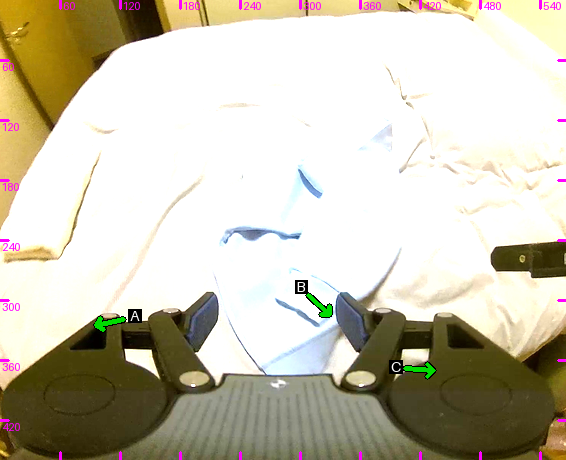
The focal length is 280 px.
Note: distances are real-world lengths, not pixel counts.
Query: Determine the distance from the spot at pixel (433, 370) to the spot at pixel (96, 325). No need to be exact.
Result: 109 millimeters
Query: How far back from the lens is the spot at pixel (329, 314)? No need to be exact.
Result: 356 millimeters
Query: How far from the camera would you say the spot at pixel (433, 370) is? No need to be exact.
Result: 61 millimeters
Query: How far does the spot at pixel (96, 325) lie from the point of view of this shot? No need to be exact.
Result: 83 millimeters
